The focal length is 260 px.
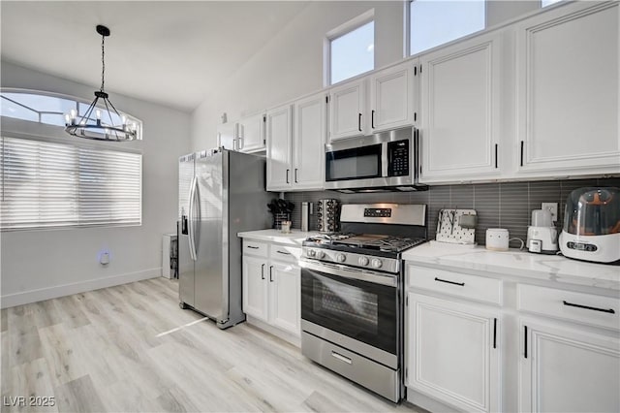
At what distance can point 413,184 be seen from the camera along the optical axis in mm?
1938

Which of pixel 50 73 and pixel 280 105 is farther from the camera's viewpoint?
pixel 50 73

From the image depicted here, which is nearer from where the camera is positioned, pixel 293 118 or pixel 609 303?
pixel 609 303

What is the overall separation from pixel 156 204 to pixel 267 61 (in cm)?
299

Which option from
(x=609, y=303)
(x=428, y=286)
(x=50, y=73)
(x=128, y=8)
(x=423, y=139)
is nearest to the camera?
(x=609, y=303)

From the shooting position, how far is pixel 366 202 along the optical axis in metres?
2.55

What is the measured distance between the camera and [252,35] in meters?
3.26

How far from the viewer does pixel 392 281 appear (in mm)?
1653

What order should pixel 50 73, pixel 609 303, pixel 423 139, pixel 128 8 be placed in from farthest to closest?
pixel 50 73
pixel 128 8
pixel 423 139
pixel 609 303

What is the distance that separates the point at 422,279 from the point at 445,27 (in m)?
2.04

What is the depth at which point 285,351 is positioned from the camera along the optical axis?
2287 mm

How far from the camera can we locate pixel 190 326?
2760mm

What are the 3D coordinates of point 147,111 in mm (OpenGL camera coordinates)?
(-2723, 1585, -4406)

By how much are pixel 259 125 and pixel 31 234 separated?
3258mm

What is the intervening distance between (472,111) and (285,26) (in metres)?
2.62

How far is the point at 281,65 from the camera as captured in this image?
11.0ft

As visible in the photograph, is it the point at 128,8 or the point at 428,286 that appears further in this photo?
the point at 128,8

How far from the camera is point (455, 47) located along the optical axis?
1767 millimetres

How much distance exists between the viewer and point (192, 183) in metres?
3.01

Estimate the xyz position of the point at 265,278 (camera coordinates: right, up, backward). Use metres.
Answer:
(-0.43, -0.70, -2.54)

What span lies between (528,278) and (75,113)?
369 cm

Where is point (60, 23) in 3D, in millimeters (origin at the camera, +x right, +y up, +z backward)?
(-2524, 1847, -2656)

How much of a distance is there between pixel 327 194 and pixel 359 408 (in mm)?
1874
